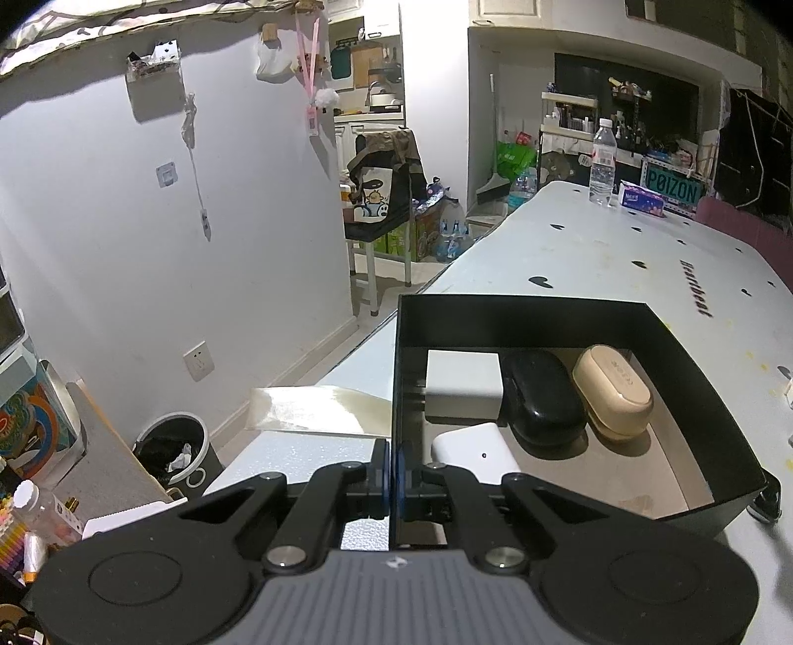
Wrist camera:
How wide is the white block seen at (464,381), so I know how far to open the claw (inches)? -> 1.9 in
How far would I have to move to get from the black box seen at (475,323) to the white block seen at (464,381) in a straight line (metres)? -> 0.050 m
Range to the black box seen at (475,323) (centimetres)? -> 26.1 cm
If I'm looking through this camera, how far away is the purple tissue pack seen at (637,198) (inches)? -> 28.7 in
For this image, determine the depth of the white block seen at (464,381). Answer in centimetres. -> 23.5 cm
